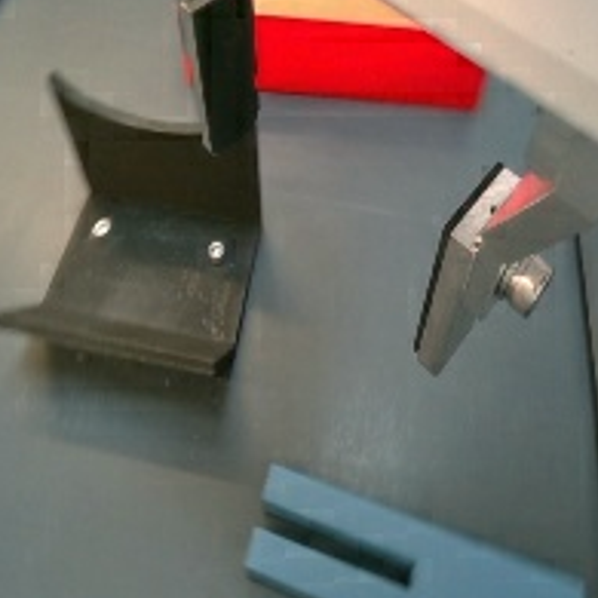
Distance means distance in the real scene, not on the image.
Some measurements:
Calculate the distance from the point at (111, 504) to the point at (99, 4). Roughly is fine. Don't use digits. thirty-five centimetres
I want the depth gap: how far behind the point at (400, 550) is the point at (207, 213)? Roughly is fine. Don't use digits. ten centimetres
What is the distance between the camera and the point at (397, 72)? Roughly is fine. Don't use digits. thirty-six centimetres
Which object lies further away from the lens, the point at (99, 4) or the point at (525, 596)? the point at (99, 4)
